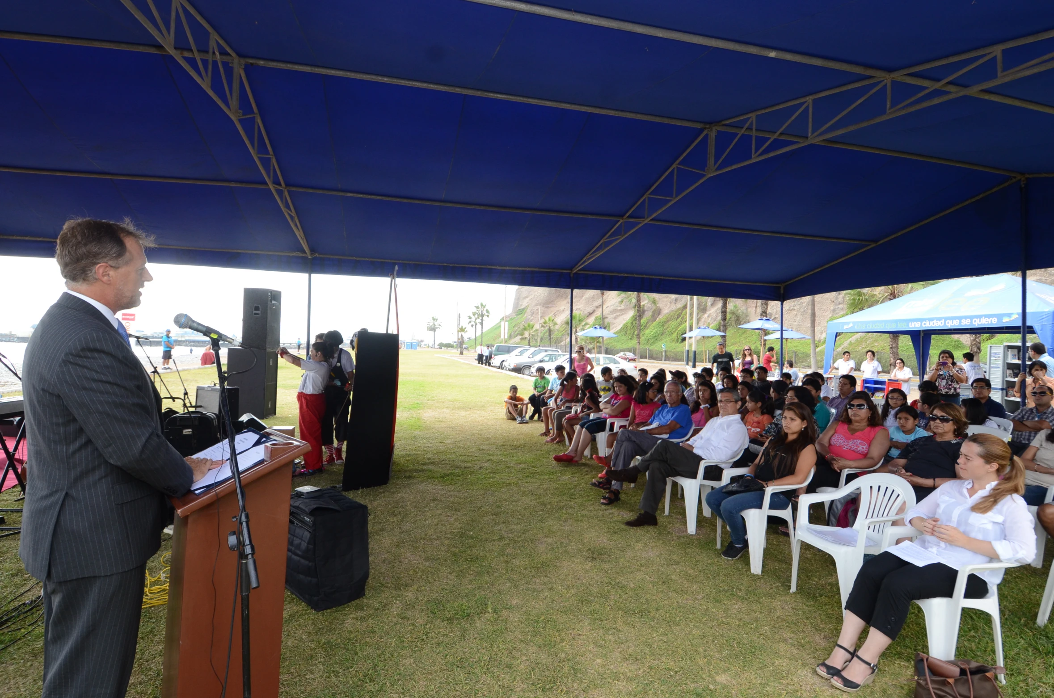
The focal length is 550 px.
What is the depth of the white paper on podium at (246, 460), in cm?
175.4
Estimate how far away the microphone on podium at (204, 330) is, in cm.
165.3
